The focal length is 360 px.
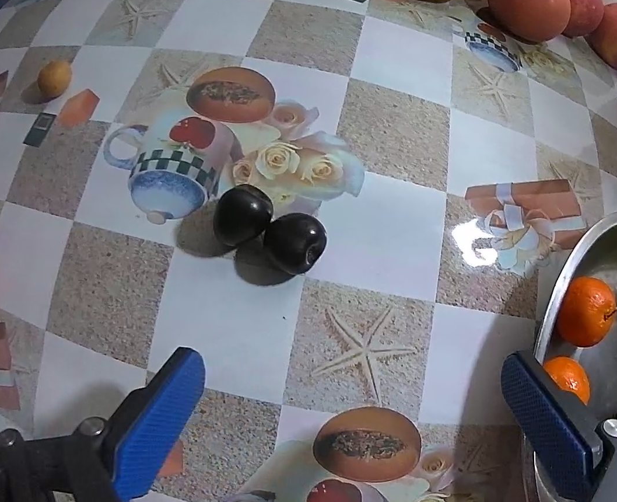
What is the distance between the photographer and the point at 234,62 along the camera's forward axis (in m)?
0.197

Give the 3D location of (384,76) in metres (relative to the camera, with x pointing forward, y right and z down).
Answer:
(0.202, 0.046, -0.110)

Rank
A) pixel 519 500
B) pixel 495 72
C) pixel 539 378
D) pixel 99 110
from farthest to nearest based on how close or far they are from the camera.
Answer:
pixel 495 72 → pixel 99 110 → pixel 519 500 → pixel 539 378

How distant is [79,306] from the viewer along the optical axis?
0.521ft

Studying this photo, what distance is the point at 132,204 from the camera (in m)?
0.174

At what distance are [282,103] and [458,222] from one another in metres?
0.120

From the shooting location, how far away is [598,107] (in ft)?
0.727

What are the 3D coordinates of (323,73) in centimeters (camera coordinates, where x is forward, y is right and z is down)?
(19.9, 0.7, -10.8)

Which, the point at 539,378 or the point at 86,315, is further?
the point at 86,315

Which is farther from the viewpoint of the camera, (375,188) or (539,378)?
(375,188)

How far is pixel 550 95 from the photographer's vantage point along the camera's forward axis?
0.215 metres

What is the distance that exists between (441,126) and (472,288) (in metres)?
0.099

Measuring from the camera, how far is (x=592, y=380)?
0.546 feet

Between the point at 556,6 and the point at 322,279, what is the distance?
28.2 cm

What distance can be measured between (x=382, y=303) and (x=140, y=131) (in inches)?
6.47

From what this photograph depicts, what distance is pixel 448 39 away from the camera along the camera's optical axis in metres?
0.216

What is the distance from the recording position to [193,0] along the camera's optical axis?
209mm

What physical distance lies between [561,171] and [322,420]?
220mm

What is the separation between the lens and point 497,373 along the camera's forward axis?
166 millimetres

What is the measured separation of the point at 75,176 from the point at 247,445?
0.172 metres

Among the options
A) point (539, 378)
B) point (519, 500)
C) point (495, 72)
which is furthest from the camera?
point (495, 72)

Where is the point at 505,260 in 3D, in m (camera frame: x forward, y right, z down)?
(0.181, 0.111, 0.006)
